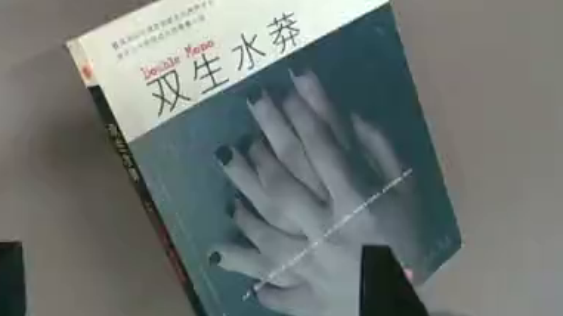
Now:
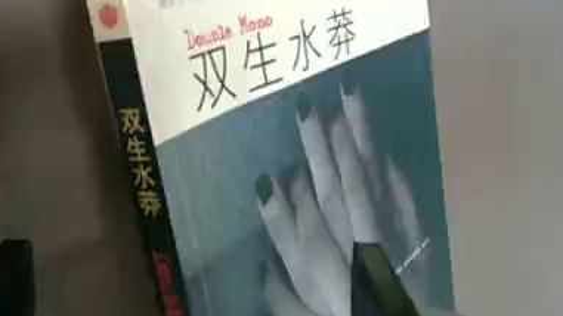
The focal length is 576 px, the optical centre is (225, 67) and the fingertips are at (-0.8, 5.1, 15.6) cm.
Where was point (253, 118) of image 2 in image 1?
[207, 110]
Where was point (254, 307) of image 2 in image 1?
[226, 230]
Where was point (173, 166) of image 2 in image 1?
[143, 152]
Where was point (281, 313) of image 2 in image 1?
[251, 233]
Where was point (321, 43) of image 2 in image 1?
[264, 45]
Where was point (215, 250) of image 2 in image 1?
[185, 198]
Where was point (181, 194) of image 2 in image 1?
[152, 168]
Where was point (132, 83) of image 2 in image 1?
[107, 109]
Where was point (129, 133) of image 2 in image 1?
[114, 136]
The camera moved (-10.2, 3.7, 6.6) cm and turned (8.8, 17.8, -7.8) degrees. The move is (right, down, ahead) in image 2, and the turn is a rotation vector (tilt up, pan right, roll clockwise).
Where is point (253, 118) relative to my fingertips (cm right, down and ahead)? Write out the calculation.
Same point in image 1: (207, 110)
Lens distortion: small
Without the rotation = (207, 110) rotated by (-8.8, -17.8, 7.8) degrees = (5, 191)
Parallax in x = 5 - 253 = -248 px
Pixels from centre = 5 - 225 = -220 px
Depth = (focal length × move right - pixels from centre × move ahead) / parallax = (576 × (-10.2) - (-220) × 6.6) / (-248) = (-5875.2 - (-1452)) / (-248) = -4423.2 / (-248) = 17.8 cm
Right of the camera = (x - centre x) × depth / focal length = (253 - 225) × 17.8 / 576 = 0.9 cm
Down from the camera = (y - centre y) × depth / focal length = (118 - 67) × 17.8 / 576 = 1.6 cm
Offset = (right, down, depth) - fingertips = (0.9, 1.6, 17.8) - (-0.8, 5.1, 15.6) = (1.7, -3.5, 2.2) cm
Would closing now pinch that exact spot? no
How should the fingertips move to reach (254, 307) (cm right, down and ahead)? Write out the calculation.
Same point in image 1: (226, 230)
Lens distortion: small
Without the rotation = (226, 230) rotated by (-8.8, -17.8, 7.8) degrees = (4, 329)
Parallax in x = 4 - 254 = -250 px
Pixels from centre = 4 - 225 = -221 px
Depth = (focal length × move right - pixels from centre × move ahead) / parallax = (576 × (-10.2) - (-221) × 6.6) / (-250) = (-5875.2 - (-1458.6)) / (-250) = -4416.6 / (-250) = 17.7 cm
Right of the camera = (x - centre x) × depth / focal length = (254 - 225) × 17.7 / 576 = 0.9 cm
Down from the camera = (y - centre y) × depth / focal length = (307 - 67) × 17.7 / 576 = 7.4 cm
Offset = (right, down, depth) - fingertips = (0.9, 7.4, 17.7) - (-0.8, 5.1, 15.6) = (1.7, 2.3, 2.1) cm
Would closing now pinch that exact spot? no
